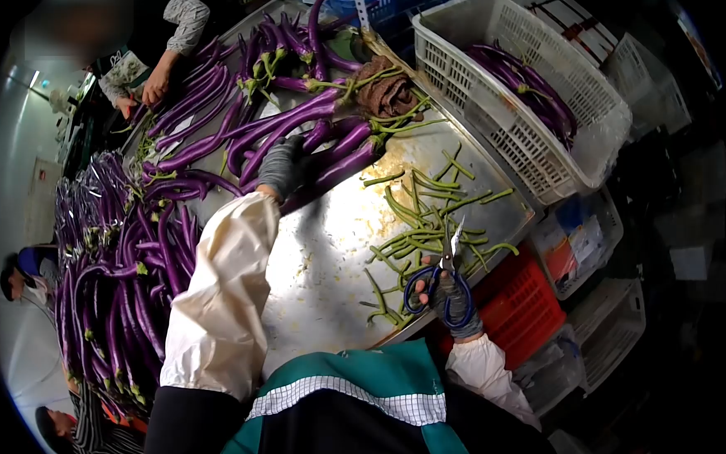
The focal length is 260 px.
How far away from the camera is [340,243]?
48.6 centimetres

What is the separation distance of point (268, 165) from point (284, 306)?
28.0 cm

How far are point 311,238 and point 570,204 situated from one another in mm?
1089

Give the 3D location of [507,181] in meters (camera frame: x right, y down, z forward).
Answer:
(0.289, -0.089, 0.443)

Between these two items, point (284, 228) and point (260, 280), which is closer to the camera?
point (260, 280)

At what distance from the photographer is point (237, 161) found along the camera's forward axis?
1.738 feet

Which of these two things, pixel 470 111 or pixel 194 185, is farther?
pixel 470 111

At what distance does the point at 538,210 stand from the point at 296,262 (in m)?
0.986

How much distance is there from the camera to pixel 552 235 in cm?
89.2

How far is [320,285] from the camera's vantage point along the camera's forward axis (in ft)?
1.583

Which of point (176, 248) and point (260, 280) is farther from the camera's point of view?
point (176, 248)

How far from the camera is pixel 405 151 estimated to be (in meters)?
0.485

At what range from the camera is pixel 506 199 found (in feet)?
1.465

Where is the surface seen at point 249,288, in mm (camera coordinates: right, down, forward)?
(-140, 76, 286)

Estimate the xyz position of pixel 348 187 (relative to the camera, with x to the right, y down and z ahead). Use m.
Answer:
(-0.029, -0.078, 0.496)

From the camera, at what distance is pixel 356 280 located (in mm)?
473

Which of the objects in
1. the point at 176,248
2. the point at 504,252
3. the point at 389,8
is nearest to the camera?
the point at 504,252

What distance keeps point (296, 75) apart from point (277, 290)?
500 millimetres

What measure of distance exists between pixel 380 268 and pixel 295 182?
218 millimetres

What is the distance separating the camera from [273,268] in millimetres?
505

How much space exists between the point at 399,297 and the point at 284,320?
0.786 feet

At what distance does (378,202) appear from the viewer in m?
0.486

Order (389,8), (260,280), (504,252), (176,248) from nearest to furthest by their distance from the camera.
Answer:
1. (260,280)
2. (504,252)
3. (176,248)
4. (389,8)
